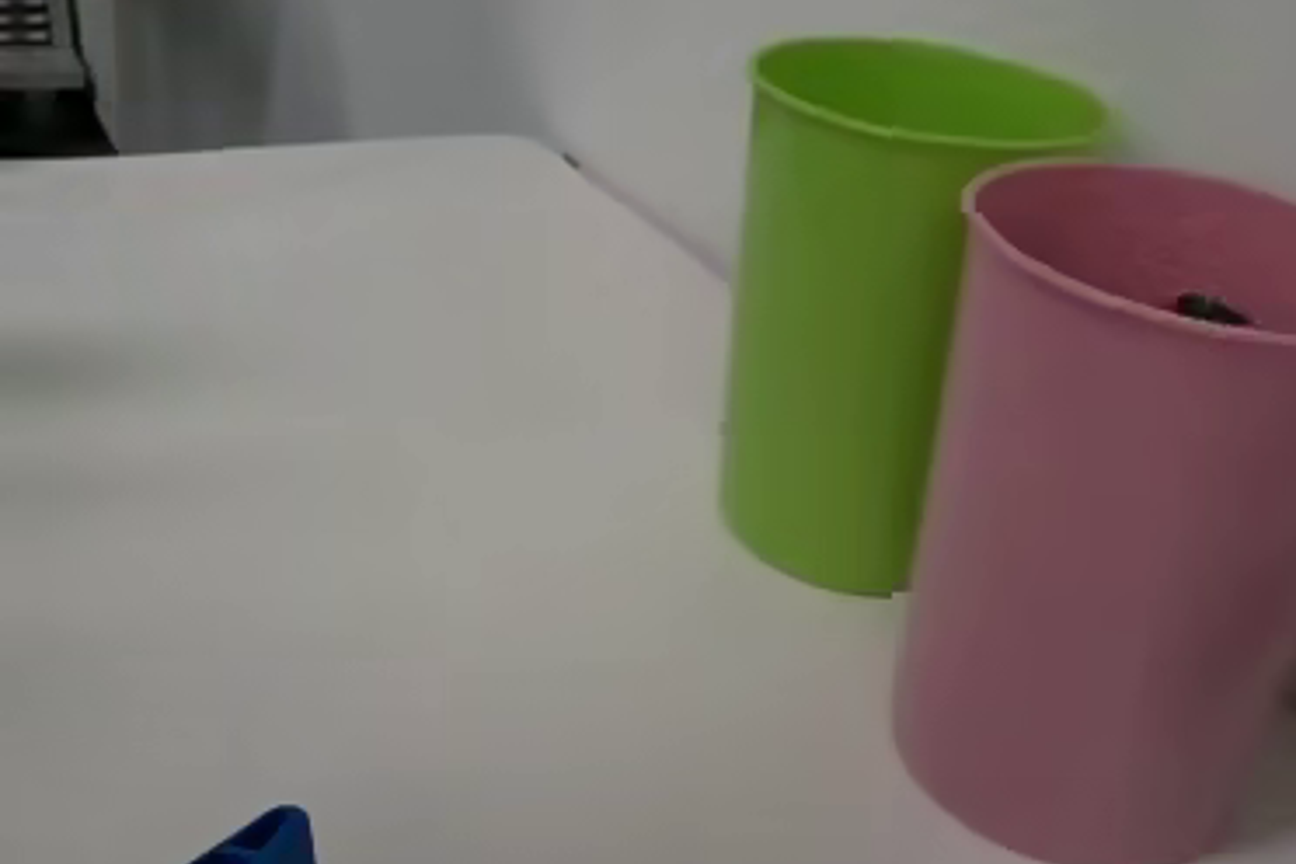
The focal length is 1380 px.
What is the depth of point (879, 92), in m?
0.68
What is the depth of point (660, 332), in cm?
86.5
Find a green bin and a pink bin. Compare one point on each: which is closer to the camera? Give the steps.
Green bin: at (851, 252), depth ≈ 56.1 cm
Pink bin: at (1116, 555), depth ≈ 44.1 cm
Depths: 44.1 < 56.1
Closer: pink bin
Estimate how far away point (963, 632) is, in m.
0.49
